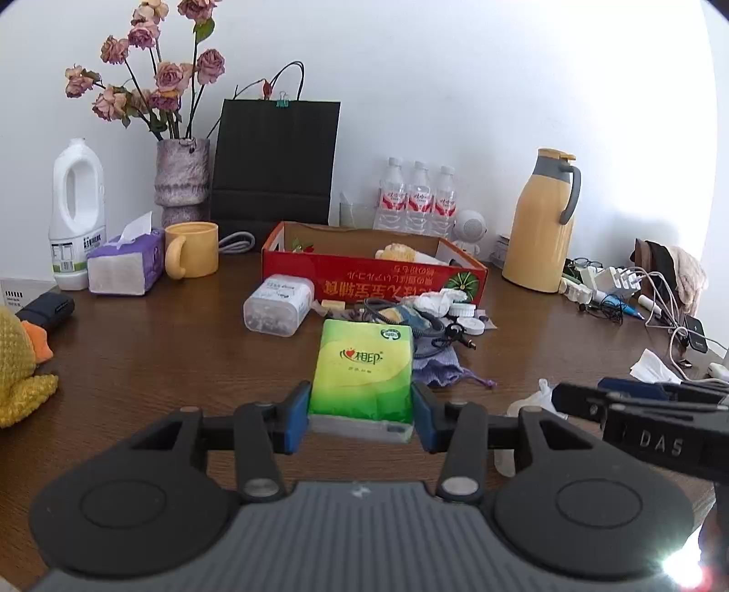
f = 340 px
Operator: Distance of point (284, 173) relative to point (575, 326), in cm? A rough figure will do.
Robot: 63 centimetres.
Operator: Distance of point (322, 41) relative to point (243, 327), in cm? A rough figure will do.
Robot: 69 centimetres.
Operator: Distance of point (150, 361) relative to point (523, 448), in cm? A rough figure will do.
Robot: 34 centimetres.
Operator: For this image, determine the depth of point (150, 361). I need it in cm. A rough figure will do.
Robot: 29 centimetres.
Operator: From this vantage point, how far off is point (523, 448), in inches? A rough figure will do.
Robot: 3 inches.
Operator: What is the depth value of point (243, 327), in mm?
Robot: 386 millimetres.
